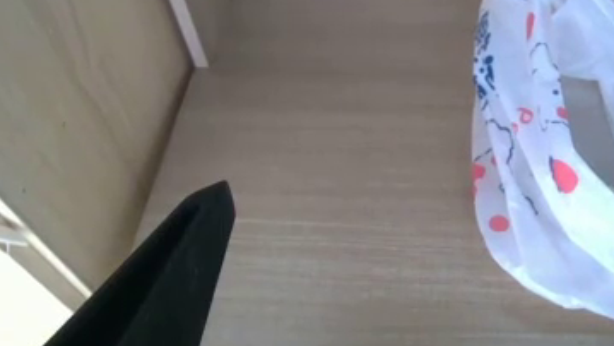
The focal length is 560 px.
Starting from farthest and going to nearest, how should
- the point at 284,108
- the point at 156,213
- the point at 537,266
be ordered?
the point at 284,108, the point at 156,213, the point at 537,266

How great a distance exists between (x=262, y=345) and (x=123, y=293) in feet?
1.161

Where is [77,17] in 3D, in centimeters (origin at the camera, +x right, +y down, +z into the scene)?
(-16.4, -11.1, 45.4)

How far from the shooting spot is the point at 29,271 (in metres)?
0.429

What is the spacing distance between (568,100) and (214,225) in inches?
20.18

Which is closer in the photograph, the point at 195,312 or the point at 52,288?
the point at 195,312

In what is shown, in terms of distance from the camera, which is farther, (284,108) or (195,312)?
(284,108)

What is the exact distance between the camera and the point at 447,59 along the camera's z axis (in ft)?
1.985

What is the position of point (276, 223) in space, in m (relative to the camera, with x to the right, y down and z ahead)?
(-0.026, 0.044, 0.498)

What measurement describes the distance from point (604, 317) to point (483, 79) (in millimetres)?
218

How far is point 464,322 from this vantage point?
0.419 metres

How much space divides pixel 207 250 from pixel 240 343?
1.118ft

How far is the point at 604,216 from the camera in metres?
0.367

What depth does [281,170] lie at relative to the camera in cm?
53.4

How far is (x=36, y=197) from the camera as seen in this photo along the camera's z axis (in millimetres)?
421

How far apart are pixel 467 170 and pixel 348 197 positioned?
4.44 inches

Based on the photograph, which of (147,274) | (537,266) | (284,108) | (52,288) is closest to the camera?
(147,274)

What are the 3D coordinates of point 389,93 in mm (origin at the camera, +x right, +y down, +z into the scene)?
(83, -80, 582)

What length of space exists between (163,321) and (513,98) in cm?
39.2

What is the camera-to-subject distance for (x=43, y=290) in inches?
17.70

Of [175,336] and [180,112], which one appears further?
[180,112]

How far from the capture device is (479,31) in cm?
51.0

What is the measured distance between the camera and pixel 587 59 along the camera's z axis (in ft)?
1.734
